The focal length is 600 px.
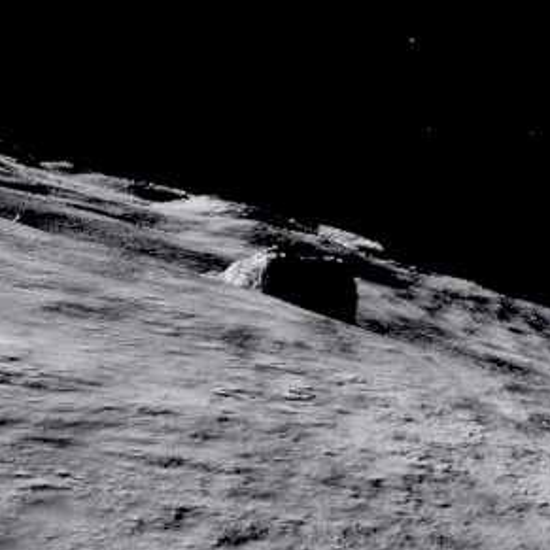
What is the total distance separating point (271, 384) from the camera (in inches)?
865

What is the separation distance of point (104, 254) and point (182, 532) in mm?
40423

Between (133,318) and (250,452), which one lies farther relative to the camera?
(133,318)

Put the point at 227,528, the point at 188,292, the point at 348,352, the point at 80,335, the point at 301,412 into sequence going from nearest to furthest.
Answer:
the point at 227,528, the point at 301,412, the point at 80,335, the point at 348,352, the point at 188,292

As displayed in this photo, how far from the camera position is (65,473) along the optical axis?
10611 millimetres

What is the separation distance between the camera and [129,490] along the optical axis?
10.6 metres

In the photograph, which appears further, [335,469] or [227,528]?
[335,469]

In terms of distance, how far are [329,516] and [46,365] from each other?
900 centimetres

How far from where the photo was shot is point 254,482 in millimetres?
12448

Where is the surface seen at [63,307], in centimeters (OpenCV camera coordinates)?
(-870, 137, 2551)

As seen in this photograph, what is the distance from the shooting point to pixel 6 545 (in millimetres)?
8102

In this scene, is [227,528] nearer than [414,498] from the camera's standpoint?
Yes

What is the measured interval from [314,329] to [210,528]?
29886 mm

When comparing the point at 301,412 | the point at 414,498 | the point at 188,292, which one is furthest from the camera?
the point at 188,292

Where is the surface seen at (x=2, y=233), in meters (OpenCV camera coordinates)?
(-18.87, -2.84, 43.06)

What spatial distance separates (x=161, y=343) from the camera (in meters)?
24.0

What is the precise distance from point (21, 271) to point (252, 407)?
18098 mm

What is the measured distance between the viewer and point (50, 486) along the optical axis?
32.8ft

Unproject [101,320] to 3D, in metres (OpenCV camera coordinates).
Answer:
(-7.02, 1.89, 25.05)

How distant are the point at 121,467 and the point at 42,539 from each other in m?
3.04

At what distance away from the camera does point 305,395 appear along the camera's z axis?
21.6 metres

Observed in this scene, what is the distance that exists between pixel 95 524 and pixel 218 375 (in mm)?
12002

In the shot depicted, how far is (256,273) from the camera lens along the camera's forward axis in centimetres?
5855
